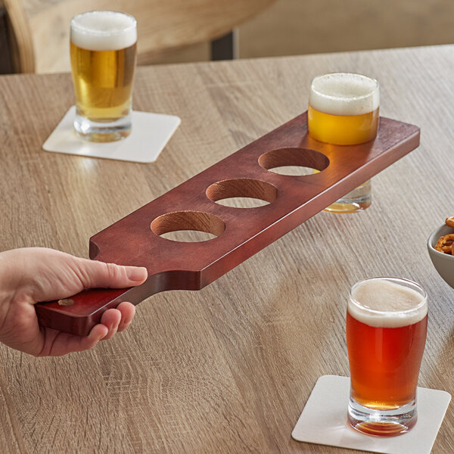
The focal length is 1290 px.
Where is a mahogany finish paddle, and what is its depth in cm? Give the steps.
Location: (226, 219)
Opposite edges: (38, 315), (411, 125)
Span in the image = sqrt((411 - 38)^2 + (315 - 125)^2) = 419 px
Physical span ≈ 30.7 cm
Distance from the camera = focal length * physical span / span in the image = 1290 * 30.7 / 419 = 94.5 cm
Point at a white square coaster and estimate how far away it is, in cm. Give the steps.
Location: (118, 150)
Opposite edges: (42, 145), (174, 132)
Span in the image = sqrt((174 - 42)^2 + (145 - 132)^2) = 133 px
Physical span ≈ 11.9 cm
Distance from the camera = focal length * physical span / span in the image = 1290 * 11.9 / 133 = 115.4 cm
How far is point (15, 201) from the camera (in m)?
1.062
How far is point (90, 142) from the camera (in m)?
1.166
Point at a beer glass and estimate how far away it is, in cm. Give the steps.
Location: (384, 353)
Opposite edges: (380, 435), (389, 278)
Span in the image = sqrt((389 - 380)^2 + (435 - 278)^2) = 157 px
Physical span ≈ 9.6 cm
Distance from the camera = focal length * physical span / span in the image = 1290 * 9.6 / 157 = 78.9 cm
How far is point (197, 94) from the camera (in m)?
1.261
